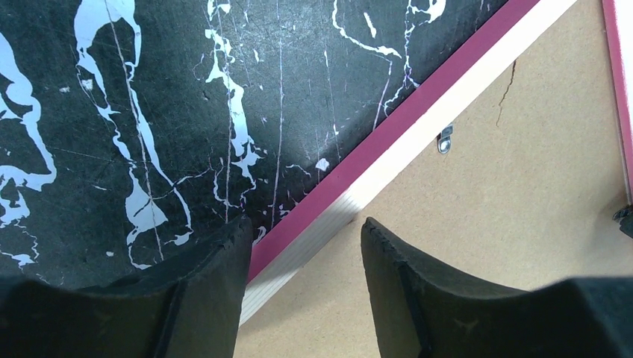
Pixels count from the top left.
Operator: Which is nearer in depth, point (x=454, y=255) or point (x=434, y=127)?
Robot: Comparing point (x=454, y=255) with point (x=434, y=127), the nearer to the camera is point (x=434, y=127).
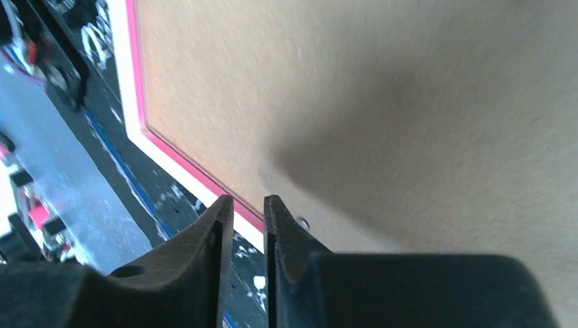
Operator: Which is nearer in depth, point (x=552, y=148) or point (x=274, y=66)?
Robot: Comparing point (x=552, y=148) with point (x=274, y=66), the nearer to the camera is point (x=552, y=148).
